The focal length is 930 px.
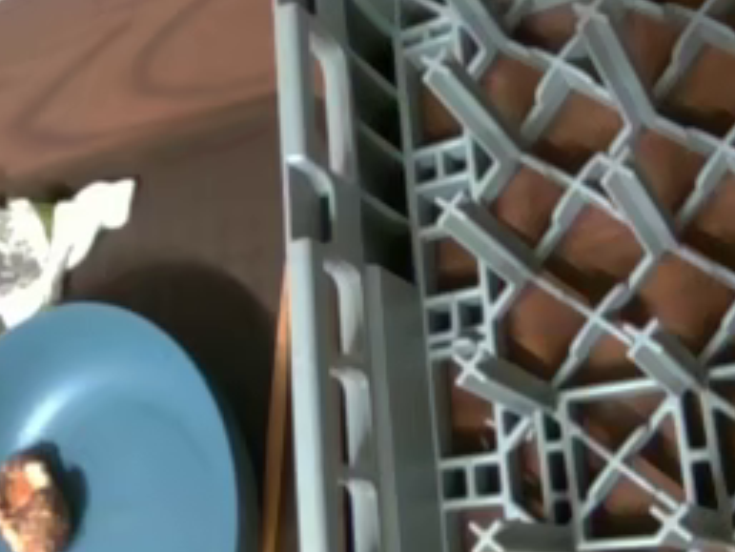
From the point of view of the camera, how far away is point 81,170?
1.716 ft

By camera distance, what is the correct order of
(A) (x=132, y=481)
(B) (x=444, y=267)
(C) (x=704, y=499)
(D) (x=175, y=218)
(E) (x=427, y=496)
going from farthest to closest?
(D) (x=175, y=218)
(A) (x=132, y=481)
(B) (x=444, y=267)
(E) (x=427, y=496)
(C) (x=704, y=499)

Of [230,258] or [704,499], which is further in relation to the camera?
[230,258]

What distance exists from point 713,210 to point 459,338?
10.5 centimetres

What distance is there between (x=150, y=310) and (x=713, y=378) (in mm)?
272

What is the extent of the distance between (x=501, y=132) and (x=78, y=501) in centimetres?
27.5

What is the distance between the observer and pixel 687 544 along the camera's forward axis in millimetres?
302

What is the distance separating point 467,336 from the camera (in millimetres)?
373

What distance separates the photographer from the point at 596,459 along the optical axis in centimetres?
34.5

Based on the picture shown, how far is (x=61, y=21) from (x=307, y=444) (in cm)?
38.3

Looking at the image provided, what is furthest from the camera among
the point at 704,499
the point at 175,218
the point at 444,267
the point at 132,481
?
the point at 175,218

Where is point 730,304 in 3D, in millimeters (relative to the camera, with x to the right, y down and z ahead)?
(128, 11, 338)

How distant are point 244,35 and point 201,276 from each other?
0.13m

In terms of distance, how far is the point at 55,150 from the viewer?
0.54m

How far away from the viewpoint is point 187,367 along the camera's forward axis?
1.280 ft

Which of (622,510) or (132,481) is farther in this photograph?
(132,481)

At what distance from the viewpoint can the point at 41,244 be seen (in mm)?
493

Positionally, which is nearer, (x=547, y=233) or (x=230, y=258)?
(x=547, y=233)

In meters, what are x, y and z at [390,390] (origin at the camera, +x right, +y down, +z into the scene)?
(0.008, 0.044, 0.350)

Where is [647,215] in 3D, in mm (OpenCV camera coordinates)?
(92, -19, 316)

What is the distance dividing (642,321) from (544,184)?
2.77 inches

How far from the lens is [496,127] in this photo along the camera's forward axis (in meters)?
0.36

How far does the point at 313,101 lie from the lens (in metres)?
0.34
